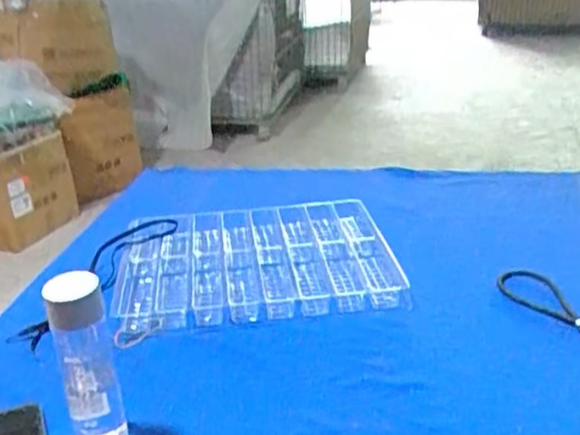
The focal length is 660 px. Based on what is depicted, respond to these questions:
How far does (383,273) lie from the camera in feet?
3.58

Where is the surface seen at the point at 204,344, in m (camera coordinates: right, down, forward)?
(-0.121, 0.179, 0.926)

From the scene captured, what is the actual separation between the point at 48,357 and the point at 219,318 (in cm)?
24.5

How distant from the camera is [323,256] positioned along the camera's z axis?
1.12 metres

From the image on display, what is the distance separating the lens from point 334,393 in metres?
0.83

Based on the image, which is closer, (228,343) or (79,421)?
(79,421)

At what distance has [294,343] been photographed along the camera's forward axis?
0.93 m

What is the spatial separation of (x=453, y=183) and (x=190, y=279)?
0.61 meters

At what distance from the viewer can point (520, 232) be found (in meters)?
1.31

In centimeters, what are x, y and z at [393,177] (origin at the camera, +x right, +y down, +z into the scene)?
(22.3, -8.7, 141.8)

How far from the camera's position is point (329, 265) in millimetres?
1122

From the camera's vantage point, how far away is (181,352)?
916mm

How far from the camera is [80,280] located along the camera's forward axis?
0.66 m

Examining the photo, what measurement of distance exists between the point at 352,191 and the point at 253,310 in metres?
0.59

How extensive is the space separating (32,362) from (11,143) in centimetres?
181.6

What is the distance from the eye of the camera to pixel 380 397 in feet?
2.66

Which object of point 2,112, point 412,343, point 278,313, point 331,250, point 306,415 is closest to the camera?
point 306,415

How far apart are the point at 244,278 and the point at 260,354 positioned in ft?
0.54

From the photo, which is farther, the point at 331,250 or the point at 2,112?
the point at 2,112

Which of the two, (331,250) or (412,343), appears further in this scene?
(331,250)

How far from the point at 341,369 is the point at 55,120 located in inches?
83.23

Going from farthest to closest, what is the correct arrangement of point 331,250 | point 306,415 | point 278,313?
point 331,250
point 278,313
point 306,415

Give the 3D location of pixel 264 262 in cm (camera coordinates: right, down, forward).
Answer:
(-4.3, 7.5, 110.9)
